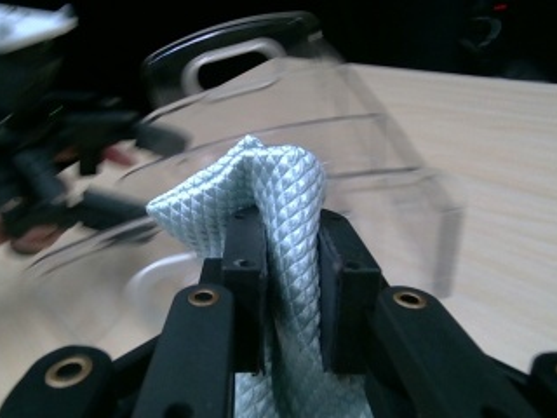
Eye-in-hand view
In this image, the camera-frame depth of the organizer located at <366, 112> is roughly 18.4 in.
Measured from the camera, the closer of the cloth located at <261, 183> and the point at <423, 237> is the cloth located at <261, 183>.
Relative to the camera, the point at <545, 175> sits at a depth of 12.8 in.
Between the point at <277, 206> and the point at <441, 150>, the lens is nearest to the point at <277, 206>.
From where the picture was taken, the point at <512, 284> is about 9.9 in away.
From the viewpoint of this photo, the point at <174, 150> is 10.8 in away.
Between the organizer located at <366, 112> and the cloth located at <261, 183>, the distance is 15.9 in.
